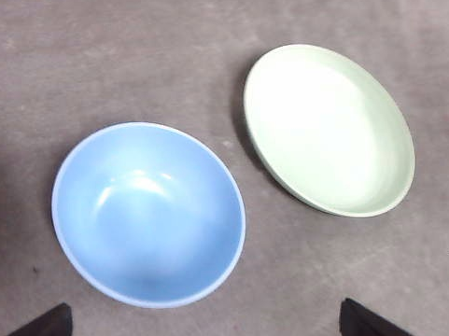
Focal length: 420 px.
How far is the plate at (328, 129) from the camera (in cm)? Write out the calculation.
Real size ≈ 19.9 cm
Edge pixels: (263, 56), (392, 207)
Apparent size = √((392 − 263)² + (207 − 56)²) = 199 px
Distance from the camera = focal length × real size / apparent size = 420 × 19.9 / 199 = 42.0 cm
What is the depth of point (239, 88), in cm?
43.8
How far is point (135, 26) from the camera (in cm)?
41.8
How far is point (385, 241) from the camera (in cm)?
43.5
